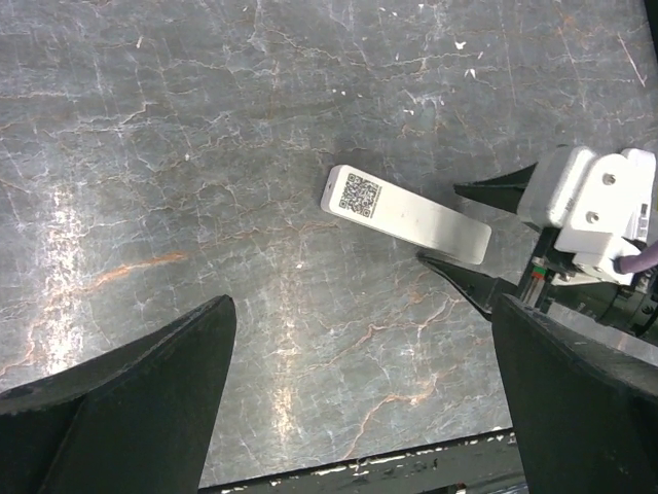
Identify whichever of the spot at (610, 383) and the spot at (342, 431) lies farther from the camera.

spot at (342, 431)

How far away does the spot at (543, 42) sit from the point where this was shot, in m? Leave out the unit.

0.397

Would the spot at (271, 250) be more than 0.2m from the camera in this shot? Return a boolean.

True

Please compare the spot at (443, 332) and the spot at (212, 250) and say which is nearer to the camera.

spot at (212, 250)

What is the distance between the camera and the spot at (49, 417), in m? Leave out the unit.

0.064

